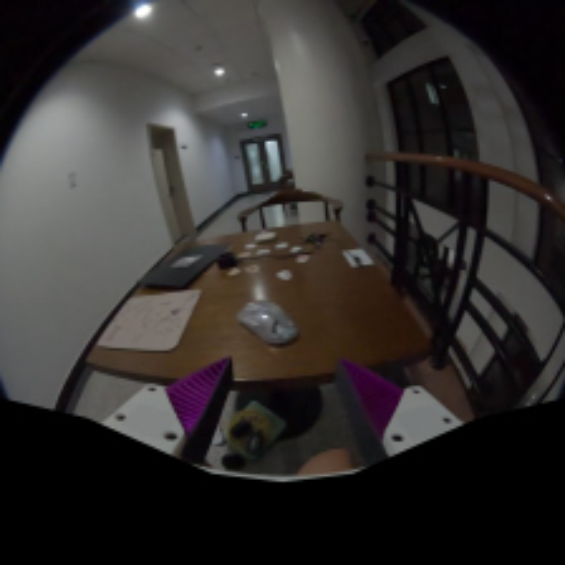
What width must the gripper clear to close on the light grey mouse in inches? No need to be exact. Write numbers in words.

Two inches.

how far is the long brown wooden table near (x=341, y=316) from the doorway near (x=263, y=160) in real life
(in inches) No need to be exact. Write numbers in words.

Two hundred seventy-seven inches.

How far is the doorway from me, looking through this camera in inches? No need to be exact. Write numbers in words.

Two hundred forty-four inches.

